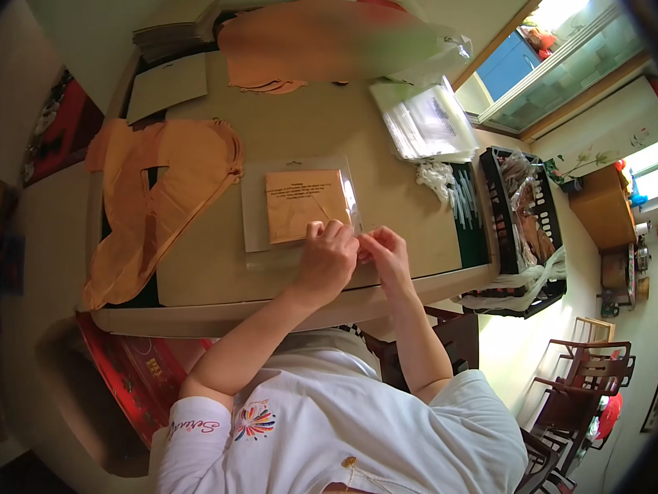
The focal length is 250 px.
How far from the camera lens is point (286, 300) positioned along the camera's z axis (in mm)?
324

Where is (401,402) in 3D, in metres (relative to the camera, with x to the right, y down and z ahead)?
(0.099, 0.205, 0.279)

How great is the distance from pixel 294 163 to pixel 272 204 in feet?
0.30

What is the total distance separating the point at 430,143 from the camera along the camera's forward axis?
0.49 metres

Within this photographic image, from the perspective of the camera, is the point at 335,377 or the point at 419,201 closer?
the point at 335,377

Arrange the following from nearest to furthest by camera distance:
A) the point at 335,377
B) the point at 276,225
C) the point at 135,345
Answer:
1. the point at 335,377
2. the point at 276,225
3. the point at 135,345

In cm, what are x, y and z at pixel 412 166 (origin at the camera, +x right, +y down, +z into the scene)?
(17.7, -16.6, 49.1)

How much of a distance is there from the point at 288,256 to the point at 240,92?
37.0cm

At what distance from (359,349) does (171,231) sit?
1.457 ft

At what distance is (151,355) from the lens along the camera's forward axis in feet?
1.76

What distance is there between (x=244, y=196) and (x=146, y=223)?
19.3 centimetres

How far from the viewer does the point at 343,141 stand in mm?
464

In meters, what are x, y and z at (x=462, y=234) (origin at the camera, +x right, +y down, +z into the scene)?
(0.301, -0.027, 0.513)

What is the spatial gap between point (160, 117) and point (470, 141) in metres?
0.71

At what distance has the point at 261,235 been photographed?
1.321 feet

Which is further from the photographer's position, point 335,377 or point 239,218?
point 239,218

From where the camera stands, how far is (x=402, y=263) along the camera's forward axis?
372 millimetres

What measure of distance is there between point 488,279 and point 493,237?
4.08 inches

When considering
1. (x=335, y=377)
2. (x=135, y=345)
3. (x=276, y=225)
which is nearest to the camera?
(x=335, y=377)

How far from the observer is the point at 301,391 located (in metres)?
0.30

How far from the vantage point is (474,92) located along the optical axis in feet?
6.30

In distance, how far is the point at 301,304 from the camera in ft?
1.07
